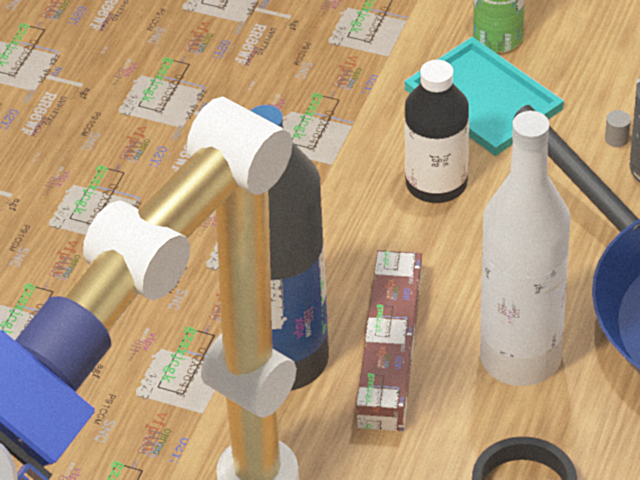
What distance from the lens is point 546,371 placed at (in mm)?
2137

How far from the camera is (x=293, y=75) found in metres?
3.327

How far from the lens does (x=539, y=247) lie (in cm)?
200.5

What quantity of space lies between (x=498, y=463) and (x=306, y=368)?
0.198 meters

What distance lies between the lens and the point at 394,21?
3.397 metres

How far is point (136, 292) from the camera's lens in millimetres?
1728

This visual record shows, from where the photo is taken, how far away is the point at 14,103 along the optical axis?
3.308m

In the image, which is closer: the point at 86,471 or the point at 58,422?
the point at 58,422

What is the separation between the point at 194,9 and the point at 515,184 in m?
1.516

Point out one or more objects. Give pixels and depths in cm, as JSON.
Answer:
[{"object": "cap", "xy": [617, 128], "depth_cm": 232.6}, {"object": "tray", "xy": [493, 93], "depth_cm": 240.1}]

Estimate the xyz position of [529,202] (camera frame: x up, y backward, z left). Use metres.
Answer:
(0.032, -1.987, -0.179)

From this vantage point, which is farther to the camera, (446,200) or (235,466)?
(446,200)

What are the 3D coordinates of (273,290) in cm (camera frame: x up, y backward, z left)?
(-4.4, -204.3, 4.1)

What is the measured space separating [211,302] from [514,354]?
38.72 inches

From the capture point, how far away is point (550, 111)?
2369mm

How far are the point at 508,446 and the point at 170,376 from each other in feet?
3.153

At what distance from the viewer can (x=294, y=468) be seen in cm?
204.5

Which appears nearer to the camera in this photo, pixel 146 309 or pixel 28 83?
pixel 146 309
